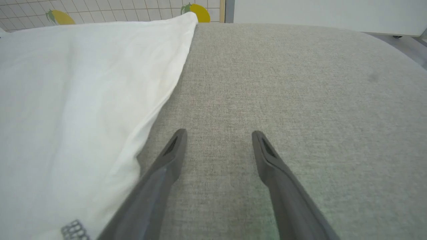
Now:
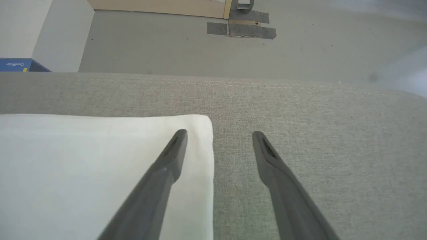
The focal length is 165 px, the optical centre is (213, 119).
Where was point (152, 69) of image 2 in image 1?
hidden
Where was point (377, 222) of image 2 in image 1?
[289, 35]
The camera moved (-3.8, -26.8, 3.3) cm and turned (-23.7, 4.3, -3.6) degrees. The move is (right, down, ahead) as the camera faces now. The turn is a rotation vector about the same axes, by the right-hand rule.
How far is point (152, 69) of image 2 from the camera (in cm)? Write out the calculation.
Same point in image 1: hidden, so can't triangulate
Depth ≈ 54.5 cm
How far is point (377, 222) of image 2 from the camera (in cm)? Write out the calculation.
Same point in image 1: (289, 35)
Lens distortion: too large to triangulate
Depth ≈ 12.7 cm
